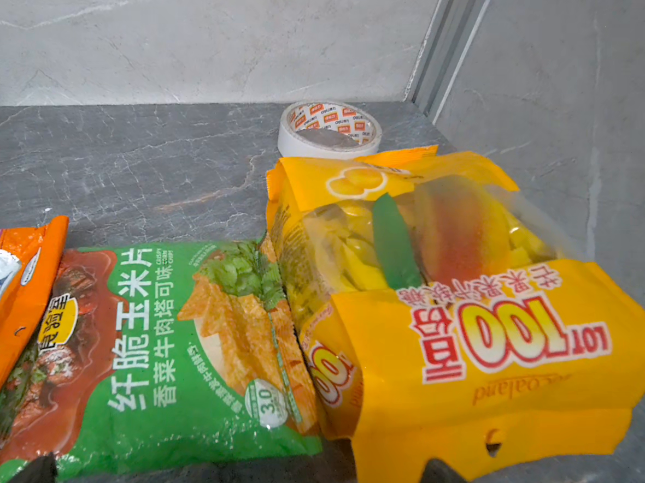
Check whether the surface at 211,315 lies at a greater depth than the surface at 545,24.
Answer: No.
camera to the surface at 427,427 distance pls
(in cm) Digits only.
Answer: 15.1
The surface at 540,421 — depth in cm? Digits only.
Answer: 17.5
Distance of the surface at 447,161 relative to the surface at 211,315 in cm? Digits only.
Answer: 16.5
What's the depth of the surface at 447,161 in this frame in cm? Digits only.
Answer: 24.4
